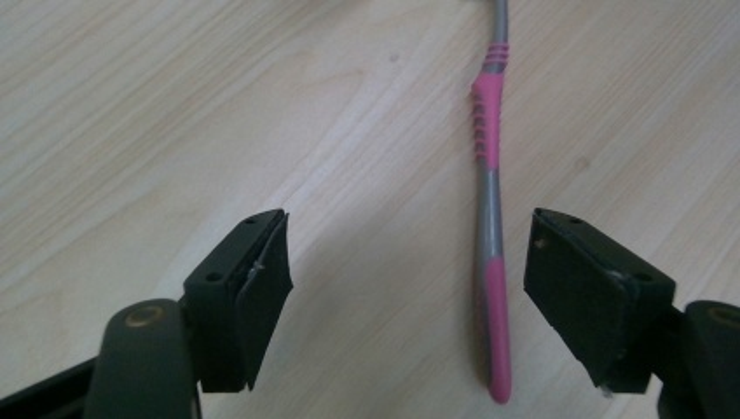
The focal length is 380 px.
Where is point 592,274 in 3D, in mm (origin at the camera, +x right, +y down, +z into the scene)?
(44, 13, 74)

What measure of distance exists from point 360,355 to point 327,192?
0.06m

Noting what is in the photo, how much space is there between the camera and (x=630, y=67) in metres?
0.16

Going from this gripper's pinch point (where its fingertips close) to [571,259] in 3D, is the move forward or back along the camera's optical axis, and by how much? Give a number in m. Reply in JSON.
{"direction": "back", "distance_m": 0.033}

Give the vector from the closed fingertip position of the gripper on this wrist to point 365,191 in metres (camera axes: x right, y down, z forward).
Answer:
(-0.011, -0.014, 0.030)

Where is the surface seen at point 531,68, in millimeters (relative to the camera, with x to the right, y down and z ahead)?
(65, -57, 152)

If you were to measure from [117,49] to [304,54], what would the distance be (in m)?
0.07

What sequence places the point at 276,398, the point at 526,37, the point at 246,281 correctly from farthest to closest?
1. the point at 526,37
2. the point at 276,398
3. the point at 246,281

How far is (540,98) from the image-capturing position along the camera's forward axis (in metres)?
0.15

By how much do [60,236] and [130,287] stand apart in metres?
0.03

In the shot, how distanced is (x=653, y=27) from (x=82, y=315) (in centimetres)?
24.9

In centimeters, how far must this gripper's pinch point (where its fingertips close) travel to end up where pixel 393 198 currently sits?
3.2

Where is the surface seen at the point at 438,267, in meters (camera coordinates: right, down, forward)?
(0.026, 0.022, 0.142)

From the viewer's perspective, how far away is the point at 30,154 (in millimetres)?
134

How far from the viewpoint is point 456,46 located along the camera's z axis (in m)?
0.15

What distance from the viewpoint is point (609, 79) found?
0.15 meters

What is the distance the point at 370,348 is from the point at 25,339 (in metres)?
0.12

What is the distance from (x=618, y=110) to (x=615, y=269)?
0.370 feet

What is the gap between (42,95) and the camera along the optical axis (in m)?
0.14

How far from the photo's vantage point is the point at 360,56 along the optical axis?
0.15 meters

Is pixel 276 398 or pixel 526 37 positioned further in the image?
pixel 526 37

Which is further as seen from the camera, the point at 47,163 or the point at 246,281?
the point at 47,163

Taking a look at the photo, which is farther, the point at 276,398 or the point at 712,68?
the point at 712,68

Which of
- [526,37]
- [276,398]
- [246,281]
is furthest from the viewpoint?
[526,37]

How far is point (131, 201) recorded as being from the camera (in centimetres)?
13.6

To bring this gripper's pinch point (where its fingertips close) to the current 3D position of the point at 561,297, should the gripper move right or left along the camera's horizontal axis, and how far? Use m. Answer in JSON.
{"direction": "right", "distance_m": 0.033}

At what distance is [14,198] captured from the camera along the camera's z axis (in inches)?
5.21
